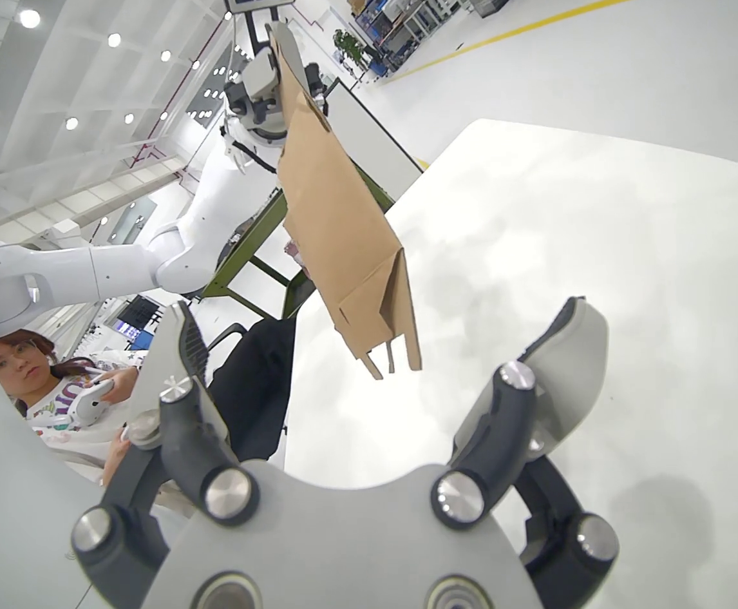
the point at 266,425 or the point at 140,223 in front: The point at 266,425
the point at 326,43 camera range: 4.8 m
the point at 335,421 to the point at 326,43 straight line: 6.4 m
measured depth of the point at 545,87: 1.6 m
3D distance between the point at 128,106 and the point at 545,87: 6.3 m
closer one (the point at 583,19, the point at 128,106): The point at 583,19
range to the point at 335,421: 0.4 m
